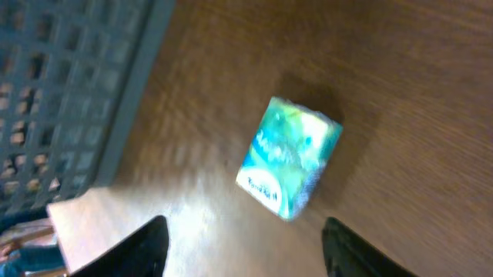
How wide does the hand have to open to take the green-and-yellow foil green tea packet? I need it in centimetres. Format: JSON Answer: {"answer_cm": 5.6}
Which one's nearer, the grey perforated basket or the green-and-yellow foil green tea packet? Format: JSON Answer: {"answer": "green-and-yellow foil green tea packet"}
